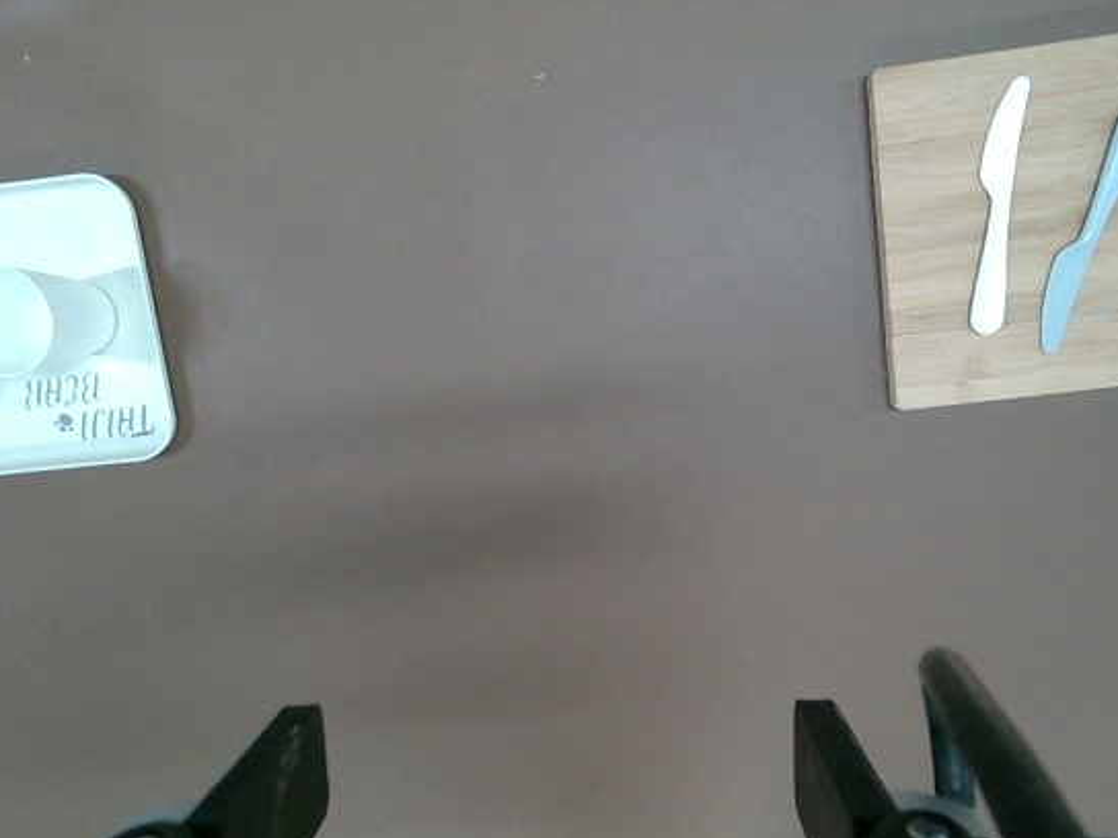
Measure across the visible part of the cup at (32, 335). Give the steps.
Real size ≈ 6.8 cm
Opposite edges: (32, 272), (32, 370)
Size in the image = 370 - 272 = 98 px
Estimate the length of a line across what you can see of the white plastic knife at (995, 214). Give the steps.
Real size ≈ 16.9 cm
Opposite edges: (982, 333), (1010, 84)
Size in the image = √((1010 - 982)² + (333 - 84)²) = 251 px
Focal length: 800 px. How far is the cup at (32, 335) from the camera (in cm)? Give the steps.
Depth = focal length · real size / size in the image = 800 · 6.8 / 98 = 55.5 cm
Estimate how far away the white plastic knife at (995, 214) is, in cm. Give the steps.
Depth = focal length · real size / size in the image = 800 · 16.9 / 251 = 53.9 cm
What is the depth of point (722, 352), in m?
0.592
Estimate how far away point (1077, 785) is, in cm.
62.9
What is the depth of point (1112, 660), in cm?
61.1
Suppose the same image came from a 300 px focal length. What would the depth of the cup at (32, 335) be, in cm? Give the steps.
Depth = focal length · real size / size in the image = 300 · 6.8 / 98 = 20.8 cm
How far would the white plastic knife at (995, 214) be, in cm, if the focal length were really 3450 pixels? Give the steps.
Depth = focal length · real size / size in the image = 3450 · 16.9 / 251 = 232.3 cm
